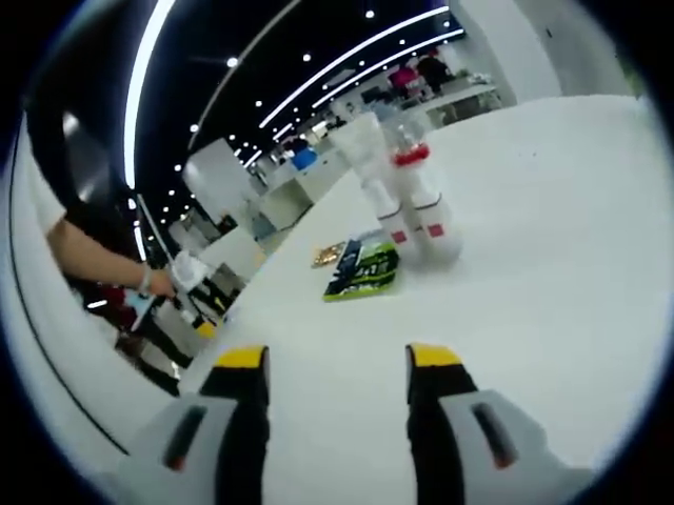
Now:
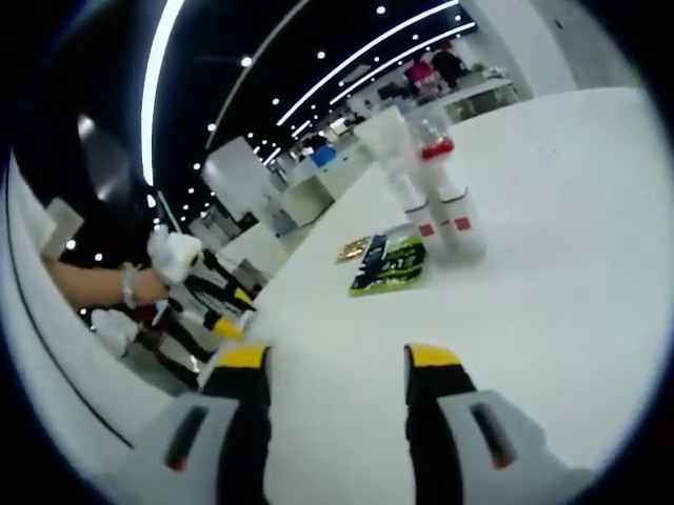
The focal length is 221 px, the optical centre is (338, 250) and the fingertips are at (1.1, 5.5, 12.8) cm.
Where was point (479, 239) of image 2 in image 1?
[453, 244]
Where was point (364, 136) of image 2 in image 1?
[340, 141]
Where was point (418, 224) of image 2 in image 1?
[391, 231]
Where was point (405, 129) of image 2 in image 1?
[381, 136]
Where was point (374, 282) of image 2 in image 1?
[347, 288]
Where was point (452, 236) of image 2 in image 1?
[425, 242]
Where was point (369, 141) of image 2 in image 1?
[344, 146]
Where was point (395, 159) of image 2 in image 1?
[369, 165]
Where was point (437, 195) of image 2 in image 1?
[410, 201]
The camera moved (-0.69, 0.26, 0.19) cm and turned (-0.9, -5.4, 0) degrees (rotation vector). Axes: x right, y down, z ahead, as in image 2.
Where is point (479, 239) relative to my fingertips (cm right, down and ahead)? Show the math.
Match in image 1: (453, 244)
Lens distortion: too large to triangulate
Depth: about 20.3 cm
Right of the camera: about 15.1 cm
Down from the camera: about -1.2 cm
From the fingertips = (right, down, depth) - fingertips = (15.1, -1.2, 20.3) - (1.1, 5.5, 12.8) = (14.0, -6.7, 7.5) cm
Would the fingertips close on that exact spot? no
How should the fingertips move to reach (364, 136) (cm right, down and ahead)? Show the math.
Match in image 1: (340, 141)
Lens distortion: small
Without the rotation = (340, 141) rotated by (0.9, 5.4, 0) degrees = (361, 136)
Parallax in x = 361 - 364 = -3 px, too small to triangulate
Depth: about 22.7 cm
Right of the camera: about 3.0 cm
Down from the camera: about -13.0 cm
From the fingertips = (right, down, depth) - fingertips = (3.0, -13.0, 22.7) - (1.1, 5.5, 12.8) = (1.9, -18.5, 9.9) cm
Would the fingertips close on that exact spot? no
